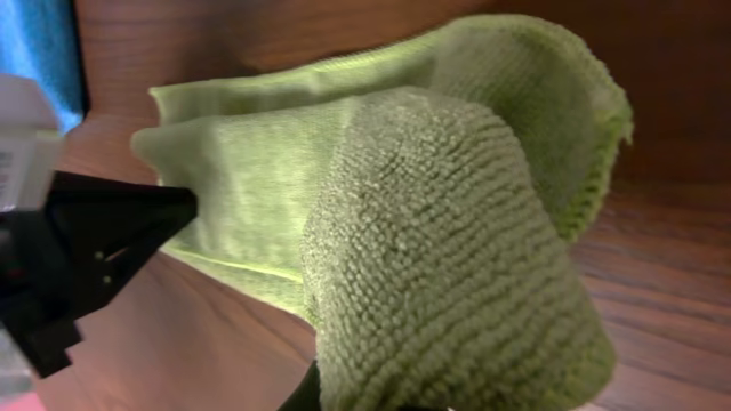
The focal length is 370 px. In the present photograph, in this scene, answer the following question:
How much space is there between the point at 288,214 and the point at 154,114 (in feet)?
0.510

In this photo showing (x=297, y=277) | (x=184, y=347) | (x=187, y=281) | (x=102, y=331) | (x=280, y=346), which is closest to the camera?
(x=297, y=277)

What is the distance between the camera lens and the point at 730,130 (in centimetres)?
9.0

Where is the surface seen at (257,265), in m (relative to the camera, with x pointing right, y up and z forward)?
(-0.059, -0.034, 0.208)

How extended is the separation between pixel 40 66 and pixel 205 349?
0.920ft

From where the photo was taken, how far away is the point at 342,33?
0.155 meters

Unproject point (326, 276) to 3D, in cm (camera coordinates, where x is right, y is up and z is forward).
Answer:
(-0.7, -1.4, 7.3)

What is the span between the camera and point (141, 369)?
0.367m

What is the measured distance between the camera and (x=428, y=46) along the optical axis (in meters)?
0.132

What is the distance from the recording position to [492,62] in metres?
0.109

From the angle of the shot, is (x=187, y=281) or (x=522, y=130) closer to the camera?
(x=522, y=130)

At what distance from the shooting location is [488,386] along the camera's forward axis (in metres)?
0.054

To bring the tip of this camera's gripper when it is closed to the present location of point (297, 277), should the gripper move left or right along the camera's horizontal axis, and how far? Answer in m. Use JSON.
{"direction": "left", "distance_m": 0.033}

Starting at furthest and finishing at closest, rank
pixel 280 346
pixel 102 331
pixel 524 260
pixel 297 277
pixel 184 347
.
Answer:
pixel 102 331, pixel 184 347, pixel 280 346, pixel 297 277, pixel 524 260

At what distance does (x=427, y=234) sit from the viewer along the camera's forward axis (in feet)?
0.212

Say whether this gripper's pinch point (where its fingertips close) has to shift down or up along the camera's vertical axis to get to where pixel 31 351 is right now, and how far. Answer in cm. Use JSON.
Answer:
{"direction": "down", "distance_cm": 2.6}

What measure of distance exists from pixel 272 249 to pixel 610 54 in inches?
6.47

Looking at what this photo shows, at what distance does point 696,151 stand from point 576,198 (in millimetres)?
29

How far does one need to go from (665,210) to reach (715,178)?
1.3 cm

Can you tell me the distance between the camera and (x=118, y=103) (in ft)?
0.985

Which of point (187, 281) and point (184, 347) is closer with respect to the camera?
point (187, 281)

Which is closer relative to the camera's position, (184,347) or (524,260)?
(524,260)

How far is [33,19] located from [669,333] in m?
0.460

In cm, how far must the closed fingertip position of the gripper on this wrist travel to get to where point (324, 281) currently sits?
3.0

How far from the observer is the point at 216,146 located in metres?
0.205

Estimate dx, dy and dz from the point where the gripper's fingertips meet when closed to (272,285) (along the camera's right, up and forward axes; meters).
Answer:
(-0.049, -0.010, 0.110)

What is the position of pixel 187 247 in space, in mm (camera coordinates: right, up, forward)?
(-114, -28, 242)
